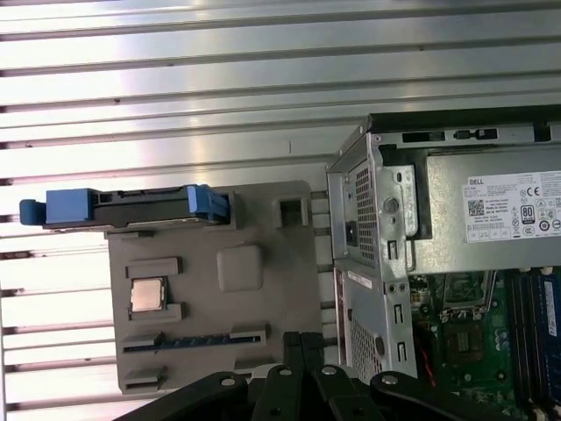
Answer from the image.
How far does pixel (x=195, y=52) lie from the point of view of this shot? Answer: That's 15.2 inches.
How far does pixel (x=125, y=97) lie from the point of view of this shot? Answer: That's 15.1 inches.
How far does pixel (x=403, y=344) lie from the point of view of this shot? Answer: That's 8.1 inches.
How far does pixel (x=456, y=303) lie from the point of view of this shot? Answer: That's 14.0 inches.
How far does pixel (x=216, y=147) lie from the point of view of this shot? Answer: That's 15.0 inches.
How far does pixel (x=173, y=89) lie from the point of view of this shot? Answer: That's 15.1 inches.
